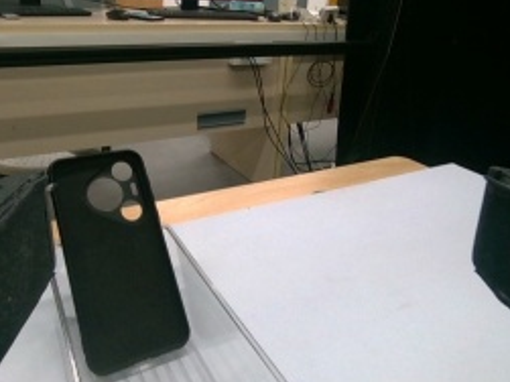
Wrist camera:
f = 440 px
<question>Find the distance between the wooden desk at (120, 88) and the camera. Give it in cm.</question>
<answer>150 cm</answer>
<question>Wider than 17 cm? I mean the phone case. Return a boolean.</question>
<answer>False</answer>
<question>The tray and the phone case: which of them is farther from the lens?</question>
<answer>The phone case</answer>
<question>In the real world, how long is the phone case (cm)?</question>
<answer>16 cm</answer>
